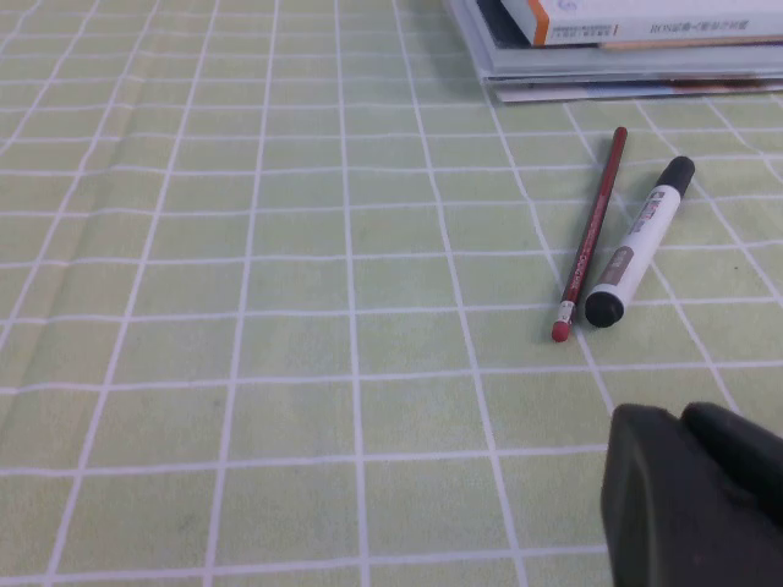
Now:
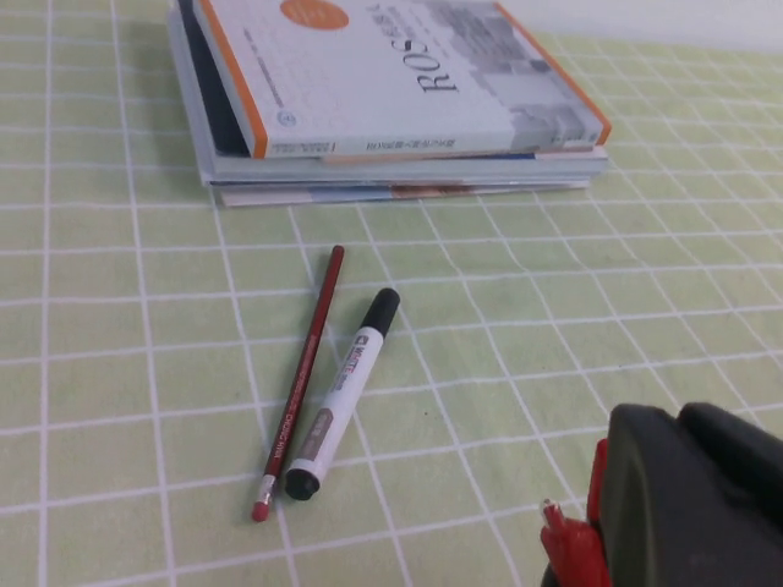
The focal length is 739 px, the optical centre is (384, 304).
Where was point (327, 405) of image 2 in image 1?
[625, 244]
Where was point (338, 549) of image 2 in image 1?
[648, 371]
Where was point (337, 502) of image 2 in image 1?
[642, 333]
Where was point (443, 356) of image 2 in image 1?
[750, 222]
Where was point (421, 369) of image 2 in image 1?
[725, 232]
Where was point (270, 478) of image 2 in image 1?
[569, 304]
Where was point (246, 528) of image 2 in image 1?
[546, 346]
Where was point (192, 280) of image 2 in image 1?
[474, 158]
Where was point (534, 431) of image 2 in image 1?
out of view
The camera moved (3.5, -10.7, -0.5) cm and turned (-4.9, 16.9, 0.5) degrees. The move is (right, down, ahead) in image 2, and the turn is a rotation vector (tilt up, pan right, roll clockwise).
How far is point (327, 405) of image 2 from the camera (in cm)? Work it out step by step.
Same point in image 1: (625, 244)
Lens distortion: small
Corrected for the turn = (625, 244) rotated by (4.9, -16.9, -0.5) degrees = (399, 183)
Parallax in y = 183 - 405 = -222 px
Pixels from centre = 183 - 304 = -121 px
Depth = (focal length * move down - pixels from centre * move ahead) / parallax = (739 * (-10.7) - (-121) * (-0.5)) / (-222) = (-7907.3 - 60.5) / (-222) = -7967.8 / (-222) = 35.9 cm
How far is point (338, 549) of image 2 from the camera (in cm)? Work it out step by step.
Same point in image 1: (648, 371)
Lens distortion: small
Corrected for the turn = (648, 371) rotated by (4.9, -16.9, -0.5) degrees = (419, 304)
Parallax in y = 304 - 549 = -245 px
Pixels from centre = 304 - 304 = 0 px
Depth = (focal length * move down - pixels from centre * move ahead) / parallax = (739 * (-10.7) - 0 * (-0.5)) / (-245) = (-7907.3 - 0) / (-245) = -7907.3 / (-245) = 32.3 cm
